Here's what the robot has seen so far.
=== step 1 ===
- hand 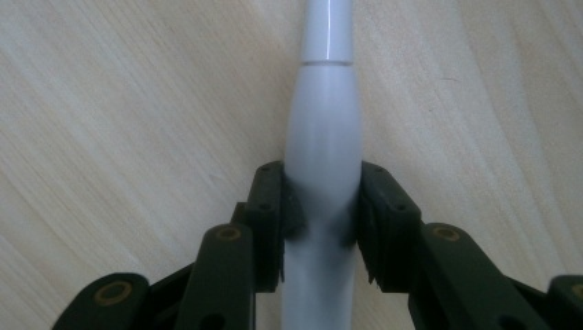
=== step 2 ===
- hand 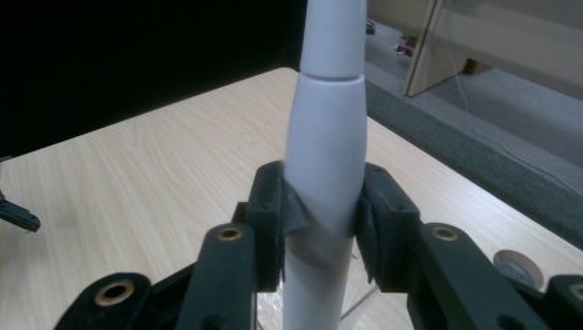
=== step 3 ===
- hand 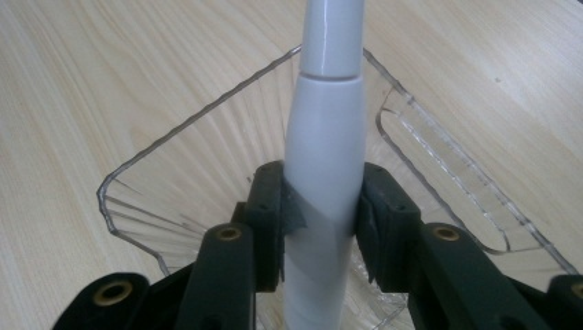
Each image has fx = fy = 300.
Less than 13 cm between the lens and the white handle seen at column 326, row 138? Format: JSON {"answer": true}
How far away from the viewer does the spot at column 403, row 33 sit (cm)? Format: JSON {"answer_cm": 24.2}
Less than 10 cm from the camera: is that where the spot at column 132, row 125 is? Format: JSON {"answer": false}
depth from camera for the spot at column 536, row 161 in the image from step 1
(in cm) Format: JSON {"answer_cm": 11.4}
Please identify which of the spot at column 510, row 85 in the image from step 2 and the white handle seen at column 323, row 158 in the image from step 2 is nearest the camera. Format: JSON {"answer": "white handle seen at column 323, row 158 in the image from step 2"}
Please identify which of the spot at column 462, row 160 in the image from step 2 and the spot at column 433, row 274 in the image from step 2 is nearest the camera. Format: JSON {"answer": "spot at column 433, row 274 in the image from step 2"}
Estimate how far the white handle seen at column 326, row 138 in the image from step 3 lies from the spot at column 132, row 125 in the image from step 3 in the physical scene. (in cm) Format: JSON {"answer_cm": 18.3}
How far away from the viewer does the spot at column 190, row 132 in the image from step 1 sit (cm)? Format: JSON {"answer_cm": 11.5}
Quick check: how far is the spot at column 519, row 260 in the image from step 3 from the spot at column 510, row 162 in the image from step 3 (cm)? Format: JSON {"answer_cm": 6.5}
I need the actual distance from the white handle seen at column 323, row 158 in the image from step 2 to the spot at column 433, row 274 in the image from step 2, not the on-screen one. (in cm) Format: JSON {"answer_cm": 3.8}
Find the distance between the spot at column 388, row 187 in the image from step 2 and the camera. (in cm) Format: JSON {"answer_cm": 8.5}
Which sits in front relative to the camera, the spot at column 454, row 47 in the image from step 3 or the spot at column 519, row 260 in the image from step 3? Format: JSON {"answer": "spot at column 519, row 260 in the image from step 3"}
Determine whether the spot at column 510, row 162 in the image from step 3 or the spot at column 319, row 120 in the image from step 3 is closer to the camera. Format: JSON {"answer": "spot at column 319, row 120 in the image from step 3"}
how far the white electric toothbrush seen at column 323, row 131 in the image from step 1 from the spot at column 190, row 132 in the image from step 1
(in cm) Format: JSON {"answer_cm": 5.9}
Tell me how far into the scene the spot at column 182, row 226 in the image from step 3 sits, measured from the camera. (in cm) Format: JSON {"answer_cm": 19.0}
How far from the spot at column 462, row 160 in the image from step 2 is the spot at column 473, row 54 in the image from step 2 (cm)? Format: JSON {"answer_cm": 50.8}
